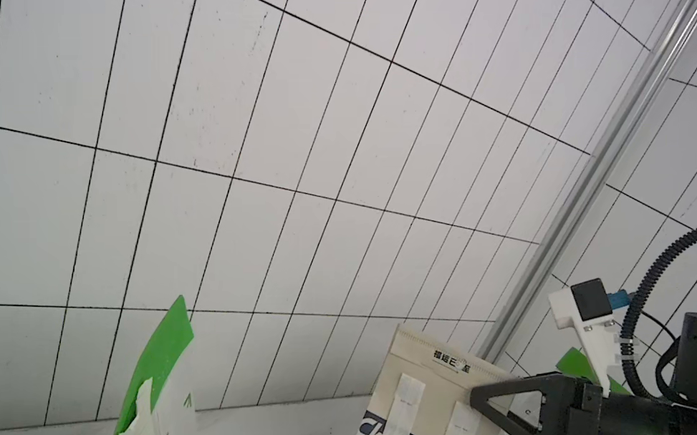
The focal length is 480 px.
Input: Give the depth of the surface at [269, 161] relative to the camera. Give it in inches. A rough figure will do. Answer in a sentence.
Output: In camera coordinates, the surface at [269, 161] has a depth of 21 inches.
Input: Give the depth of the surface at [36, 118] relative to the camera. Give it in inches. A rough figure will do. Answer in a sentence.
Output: In camera coordinates, the surface at [36, 118] has a depth of 16 inches.
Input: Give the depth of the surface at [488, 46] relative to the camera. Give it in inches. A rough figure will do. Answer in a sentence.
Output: In camera coordinates, the surface at [488, 46] has a depth of 24 inches.
